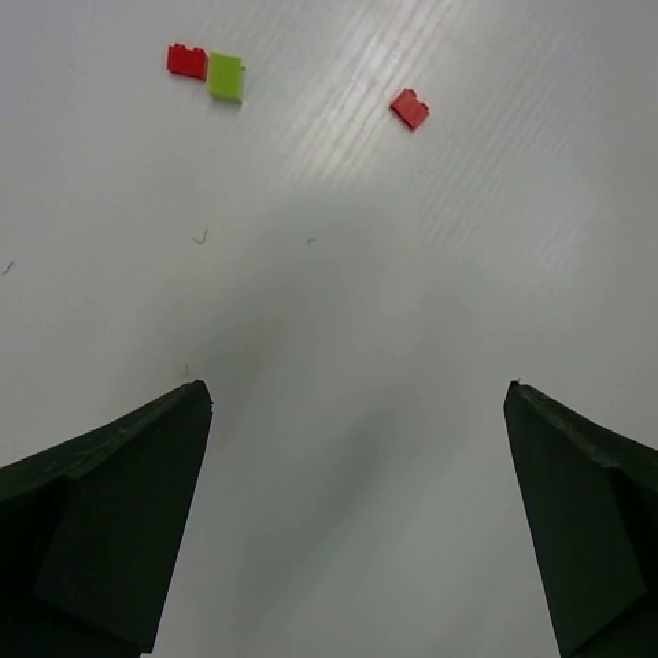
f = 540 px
If I rotate the picture 270 degrees clockwise, is the gripper above or below the lime yellow-green lego at (226, 69)?
Above
If the image centre were the origin and the x-axis pointed right, would the lime yellow-green lego at (226, 69)'s x value be negative or positive?
Negative
Where would you grab the small red lego at (184, 61), its left or right side, to pull it in toward the middle of the image?
Right
